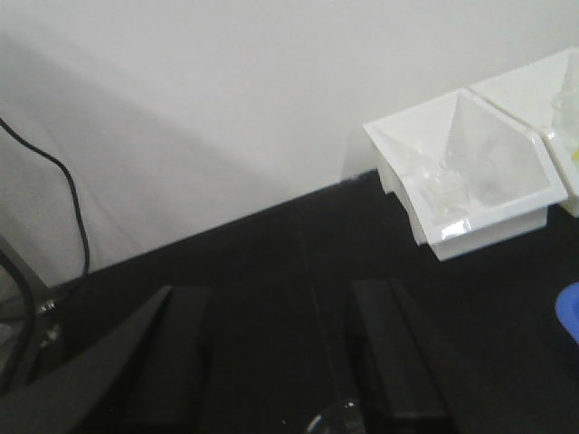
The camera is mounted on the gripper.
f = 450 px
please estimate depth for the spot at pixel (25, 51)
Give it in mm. 621
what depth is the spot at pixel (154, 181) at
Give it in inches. 29.0
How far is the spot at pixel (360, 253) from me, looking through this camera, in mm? 610
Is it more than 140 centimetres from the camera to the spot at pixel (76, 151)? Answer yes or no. no
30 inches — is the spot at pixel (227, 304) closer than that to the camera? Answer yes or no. yes
